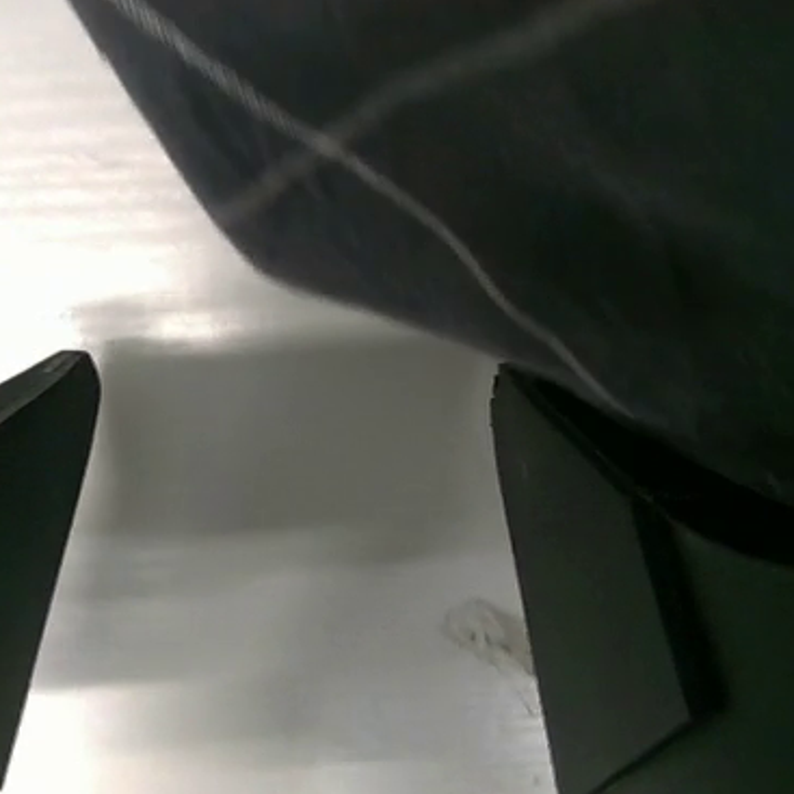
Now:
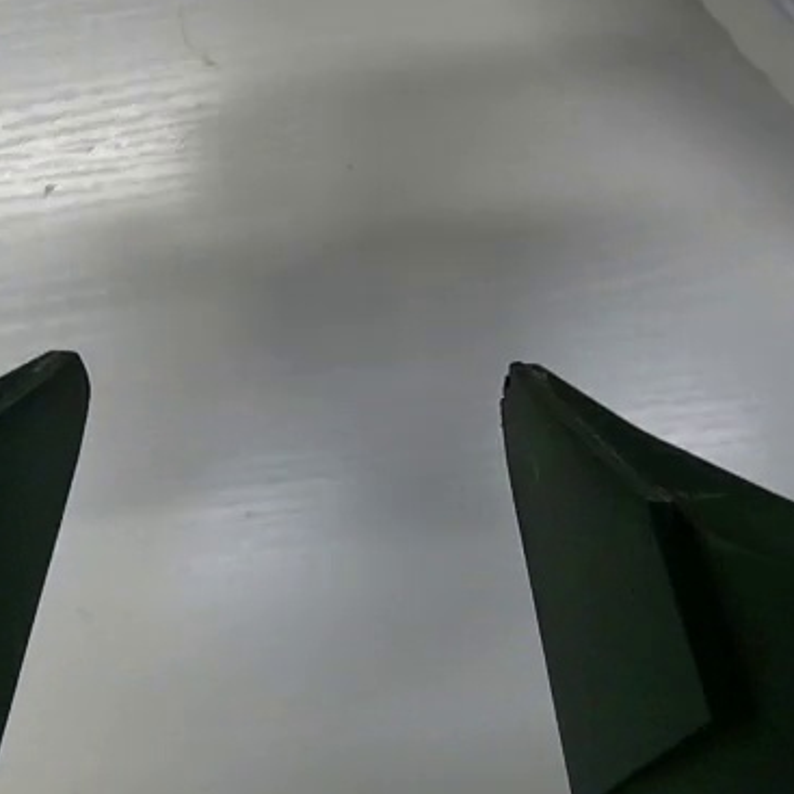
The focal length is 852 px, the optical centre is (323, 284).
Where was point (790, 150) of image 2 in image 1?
out of view
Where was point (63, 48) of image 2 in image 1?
out of view
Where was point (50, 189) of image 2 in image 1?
out of view
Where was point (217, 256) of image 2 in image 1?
out of view
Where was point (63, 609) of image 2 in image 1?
out of view
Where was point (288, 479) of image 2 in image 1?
out of view
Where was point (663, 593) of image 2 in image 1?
on the gripper
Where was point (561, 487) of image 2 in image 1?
on the gripper
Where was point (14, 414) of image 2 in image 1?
on the gripper
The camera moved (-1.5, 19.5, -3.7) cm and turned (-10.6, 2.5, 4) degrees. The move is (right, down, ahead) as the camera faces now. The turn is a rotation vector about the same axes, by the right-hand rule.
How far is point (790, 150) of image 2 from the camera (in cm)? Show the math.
In image 1: out of view, so can't triangulate
Depth by eye: about 22.6 cm
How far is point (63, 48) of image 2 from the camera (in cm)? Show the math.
In image 1: out of view, so can't triangulate
Depth by eye: about 20.5 cm
